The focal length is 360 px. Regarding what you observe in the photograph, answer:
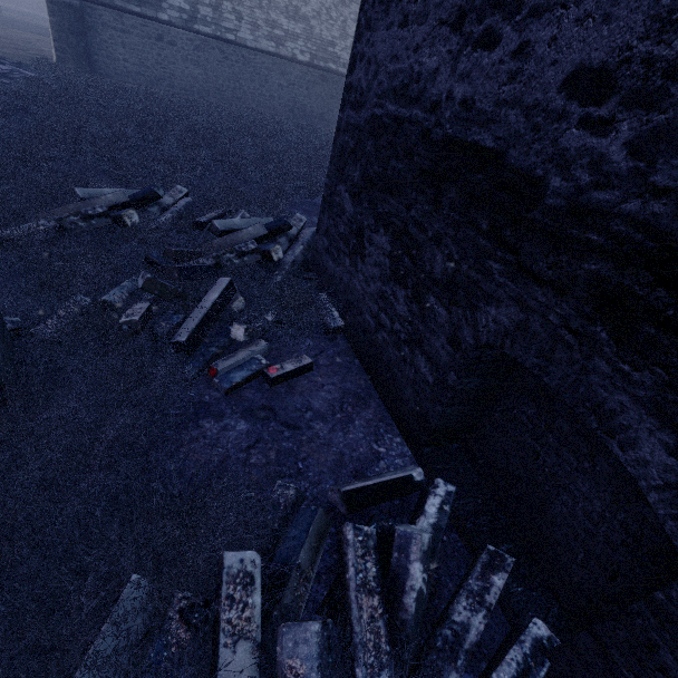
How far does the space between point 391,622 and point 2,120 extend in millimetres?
11225

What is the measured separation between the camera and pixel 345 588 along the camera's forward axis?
6.61ft

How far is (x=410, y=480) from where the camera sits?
2.78m

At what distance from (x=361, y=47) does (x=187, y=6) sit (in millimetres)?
20190

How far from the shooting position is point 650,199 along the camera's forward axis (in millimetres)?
1481

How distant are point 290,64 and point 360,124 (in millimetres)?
20161

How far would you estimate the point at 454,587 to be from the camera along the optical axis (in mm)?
2444

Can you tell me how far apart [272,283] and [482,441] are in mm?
3114

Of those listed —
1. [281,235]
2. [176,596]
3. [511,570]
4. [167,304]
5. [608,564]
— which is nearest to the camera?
[176,596]

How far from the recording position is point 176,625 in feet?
5.32

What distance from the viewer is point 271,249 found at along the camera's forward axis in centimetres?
467

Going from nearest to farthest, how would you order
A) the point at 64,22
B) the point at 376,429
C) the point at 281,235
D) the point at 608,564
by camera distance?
the point at 608,564 → the point at 376,429 → the point at 281,235 → the point at 64,22

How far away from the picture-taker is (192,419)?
3026 mm

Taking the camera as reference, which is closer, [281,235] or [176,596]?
[176,596]

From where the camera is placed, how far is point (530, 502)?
257 centimetres

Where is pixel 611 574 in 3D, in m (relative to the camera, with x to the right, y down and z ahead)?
(1.58, 1.36, 2.07)

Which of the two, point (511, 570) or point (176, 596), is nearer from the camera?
point (176, 596)

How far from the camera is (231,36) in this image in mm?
17804

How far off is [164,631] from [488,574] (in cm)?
195

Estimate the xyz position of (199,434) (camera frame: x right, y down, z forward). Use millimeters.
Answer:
(-1138, 774, 2931)

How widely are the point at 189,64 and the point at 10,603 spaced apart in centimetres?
2321

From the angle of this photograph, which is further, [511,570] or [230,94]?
[230,94]

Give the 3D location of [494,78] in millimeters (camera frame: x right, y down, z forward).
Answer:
(960, -1608, 2166)
